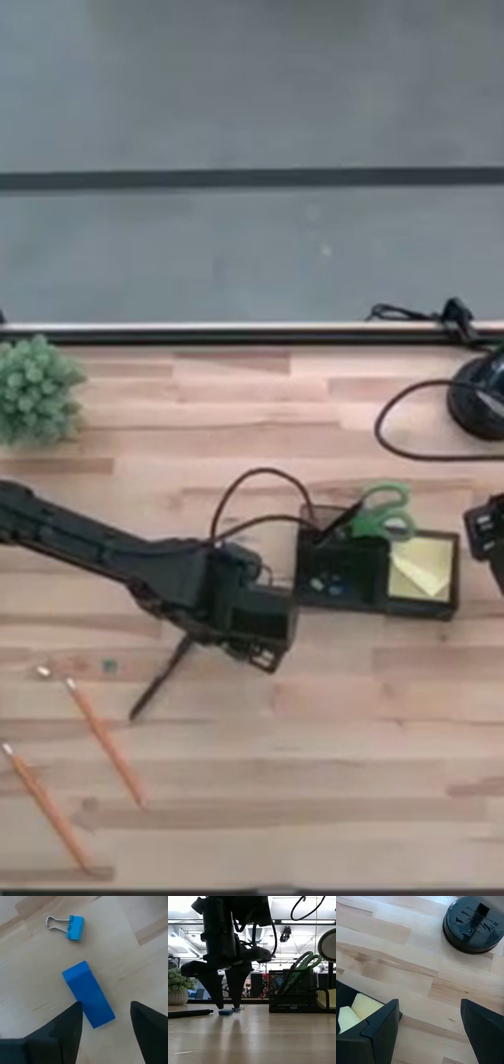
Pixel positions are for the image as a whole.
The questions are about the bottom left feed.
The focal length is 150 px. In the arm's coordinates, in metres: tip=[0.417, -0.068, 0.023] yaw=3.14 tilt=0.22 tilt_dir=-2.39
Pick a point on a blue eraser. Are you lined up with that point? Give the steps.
Blue eraser: pixel (88, 993)
Spot straight below the gripper: (107, 1007)
Error right in the picture ≈ -0.014 m
Error up in the picture ≈ 0.012 m
Picture right, in the arm's axes = (cos(yaw), sin(yaw)) = (cos(3.14), sin(3.14)) = (-1.000, 0.002)
Picture up, in the arm's axes = (-sin(yaw), cos(yaw)) = (-0.002, -1.000)
Move = error right × picture right + error up × picture up = -0.014 × (-1.000, 0.002) + 0.012 × (-0.002, -1.000) = (0.014, -0.012) m
New position = tip + move = (0.417, -0.068) + (0.014, -0.012) = (0.431, -0.080) m
Length of the move = √(0.014² + (-0.012)²) = 0.018 m
Lined up (within 0.02 m)? 0.018 < 0.02, so yes
